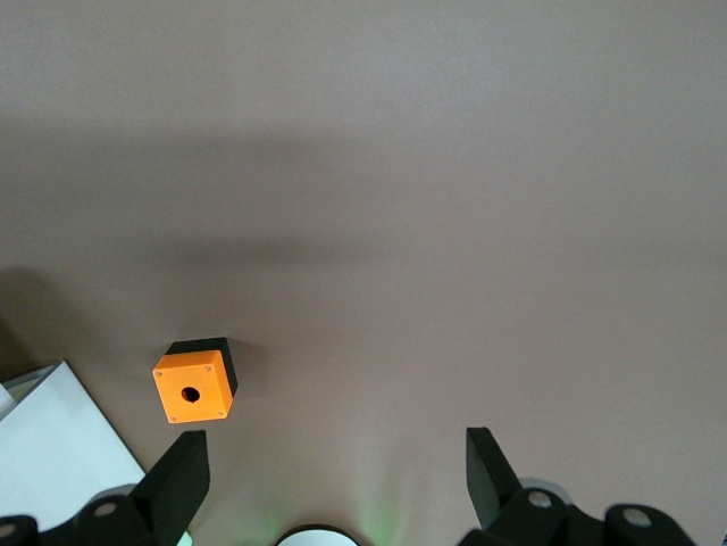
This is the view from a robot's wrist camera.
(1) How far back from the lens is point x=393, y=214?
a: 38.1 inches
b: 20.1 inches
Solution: b: 20.1 inches
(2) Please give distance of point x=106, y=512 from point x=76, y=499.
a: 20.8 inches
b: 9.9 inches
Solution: a: 20.8 inches
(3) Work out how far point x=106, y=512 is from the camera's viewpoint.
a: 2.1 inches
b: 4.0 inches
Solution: b: 4.0 inches
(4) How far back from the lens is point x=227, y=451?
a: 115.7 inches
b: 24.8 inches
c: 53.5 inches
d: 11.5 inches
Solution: b: 24.8 inches
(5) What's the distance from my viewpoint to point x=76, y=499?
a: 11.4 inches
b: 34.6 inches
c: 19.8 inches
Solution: c: 19.8 inches
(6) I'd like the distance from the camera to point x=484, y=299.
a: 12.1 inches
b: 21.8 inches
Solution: b: 21.8 inches
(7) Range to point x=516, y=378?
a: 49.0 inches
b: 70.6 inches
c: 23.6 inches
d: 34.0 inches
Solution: c: 23.6 inches
